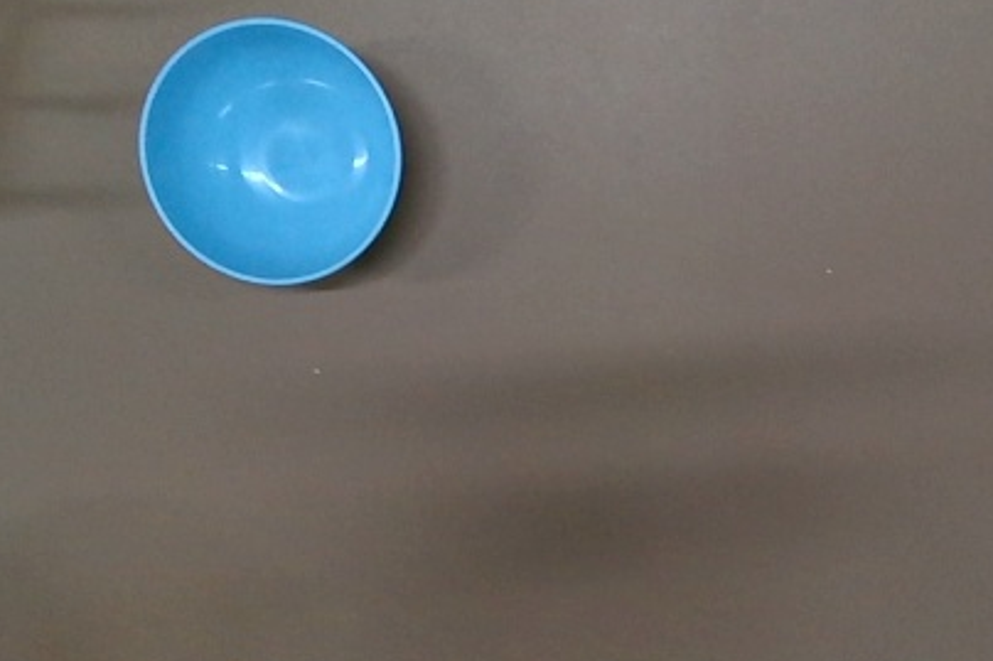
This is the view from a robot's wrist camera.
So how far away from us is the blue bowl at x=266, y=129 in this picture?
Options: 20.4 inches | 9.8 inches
20.4 inches
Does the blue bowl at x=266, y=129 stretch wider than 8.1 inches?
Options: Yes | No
No
